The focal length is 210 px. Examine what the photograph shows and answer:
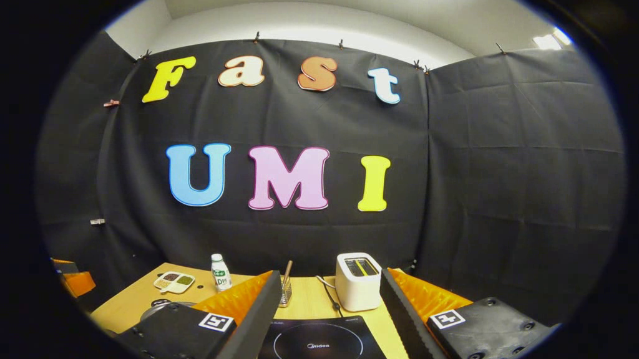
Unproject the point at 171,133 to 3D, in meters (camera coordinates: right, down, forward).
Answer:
(-0.746, -0.264, 0.773)

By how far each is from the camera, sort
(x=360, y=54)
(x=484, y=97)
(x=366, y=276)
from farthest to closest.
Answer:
(x=360, y=54) > (x=484, y=97) > (x=366, y=276)

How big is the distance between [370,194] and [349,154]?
9.98 inches

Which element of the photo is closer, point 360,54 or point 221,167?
point 221,167

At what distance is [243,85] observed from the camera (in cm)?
86.3

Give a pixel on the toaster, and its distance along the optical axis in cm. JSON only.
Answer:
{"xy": [358, 282], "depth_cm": 48.8}

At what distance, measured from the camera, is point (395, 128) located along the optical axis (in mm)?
1043

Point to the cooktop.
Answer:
(319,354)

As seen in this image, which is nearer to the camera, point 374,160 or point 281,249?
point 281,249

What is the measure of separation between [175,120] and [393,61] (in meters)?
1.409

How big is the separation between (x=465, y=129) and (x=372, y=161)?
0.596m

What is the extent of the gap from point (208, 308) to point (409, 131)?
1220mm

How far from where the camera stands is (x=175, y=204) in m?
0.781

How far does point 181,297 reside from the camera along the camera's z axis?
46.6 cm

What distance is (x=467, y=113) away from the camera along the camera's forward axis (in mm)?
843

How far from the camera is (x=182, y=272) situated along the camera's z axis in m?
0.652

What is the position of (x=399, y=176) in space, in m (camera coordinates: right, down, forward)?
(0.438, -0.023, 1.032)

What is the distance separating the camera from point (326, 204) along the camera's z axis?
942mm

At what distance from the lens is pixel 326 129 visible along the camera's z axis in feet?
3.130
